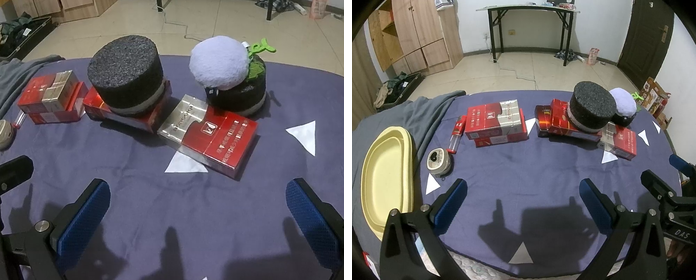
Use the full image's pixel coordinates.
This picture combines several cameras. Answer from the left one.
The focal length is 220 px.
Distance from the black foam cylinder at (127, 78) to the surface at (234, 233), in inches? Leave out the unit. 6.9
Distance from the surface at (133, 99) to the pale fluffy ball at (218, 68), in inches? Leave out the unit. 3.2
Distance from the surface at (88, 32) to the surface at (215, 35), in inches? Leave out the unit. 36.7
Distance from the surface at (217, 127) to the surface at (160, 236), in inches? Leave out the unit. 5.0
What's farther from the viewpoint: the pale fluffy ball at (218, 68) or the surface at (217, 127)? surface at (217, 127)
